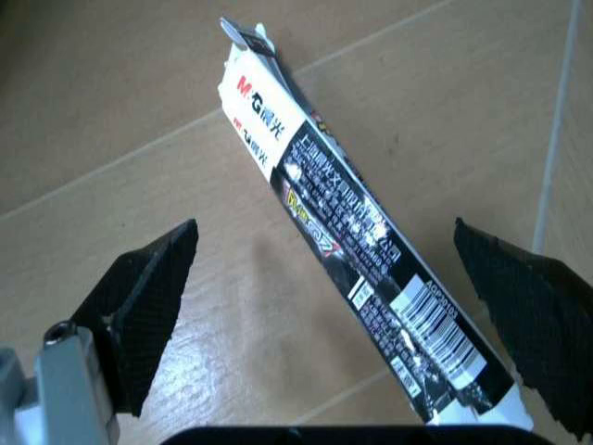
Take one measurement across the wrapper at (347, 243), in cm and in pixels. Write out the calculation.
Physical span ≈ 3.9 cm
Edges: (321, 262), (386, 216)
Span in the image = √((386 − 321)² + (262 − 216)²) = 80 px
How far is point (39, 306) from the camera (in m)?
0.162
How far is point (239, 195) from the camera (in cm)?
17.1
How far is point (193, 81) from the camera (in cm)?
18.5
